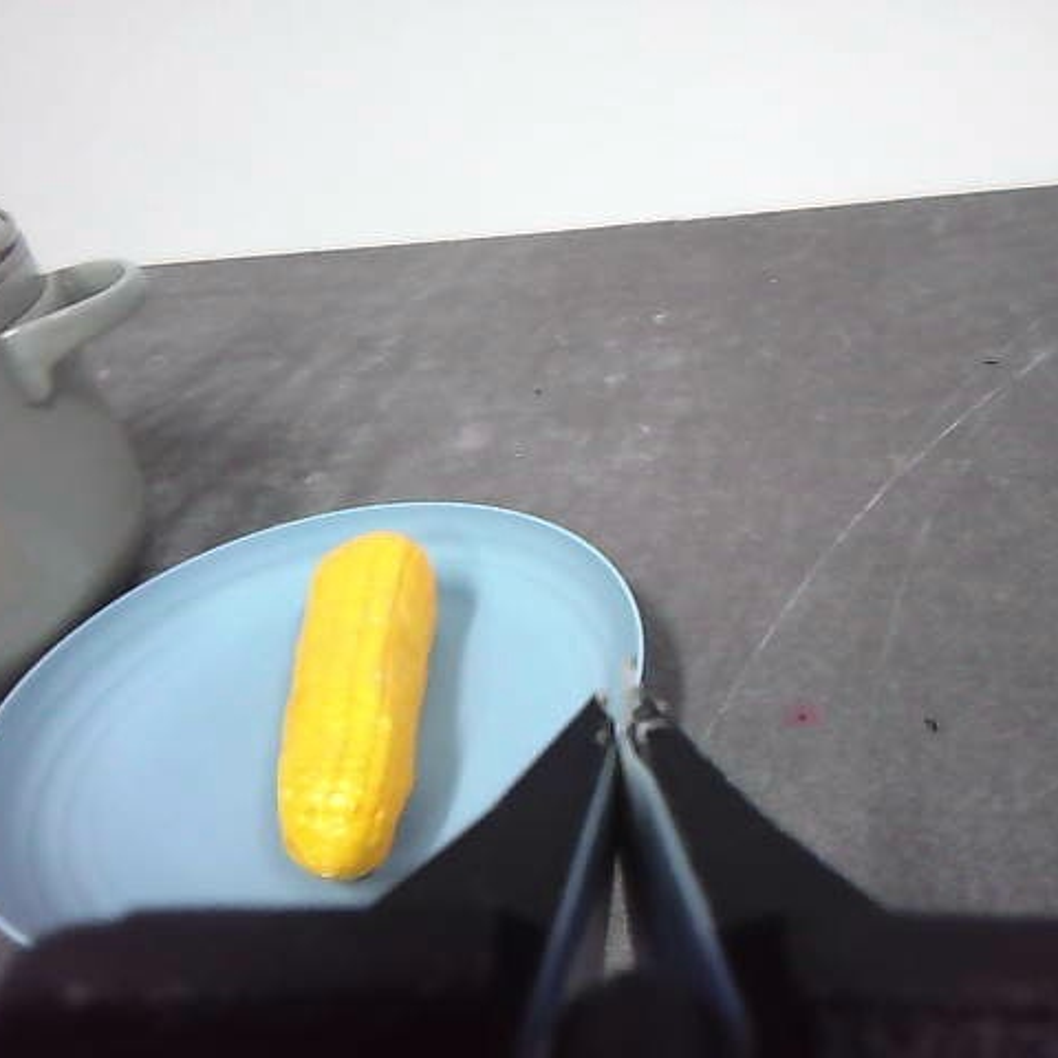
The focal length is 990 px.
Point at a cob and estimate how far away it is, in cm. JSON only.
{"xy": [358, 697], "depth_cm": 27.2}
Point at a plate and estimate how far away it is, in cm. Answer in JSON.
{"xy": [100, 772], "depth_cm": 30.4}
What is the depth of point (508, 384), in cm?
53.3
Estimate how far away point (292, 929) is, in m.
0.055
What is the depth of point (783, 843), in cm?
9.0
